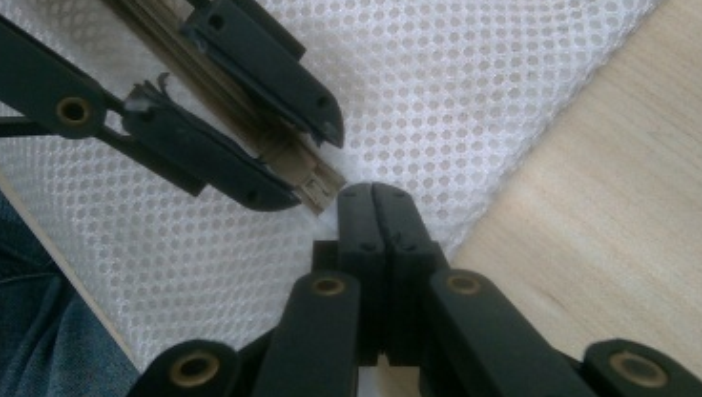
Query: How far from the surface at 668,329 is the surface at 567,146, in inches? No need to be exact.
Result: 2 in
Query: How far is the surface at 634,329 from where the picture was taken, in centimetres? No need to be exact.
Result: 10 cm
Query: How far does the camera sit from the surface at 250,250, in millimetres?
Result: 107 mm
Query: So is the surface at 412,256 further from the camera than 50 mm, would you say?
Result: yes
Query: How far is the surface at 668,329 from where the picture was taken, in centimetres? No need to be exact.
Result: 10 cm
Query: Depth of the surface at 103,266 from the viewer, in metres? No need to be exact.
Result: 0.11 m
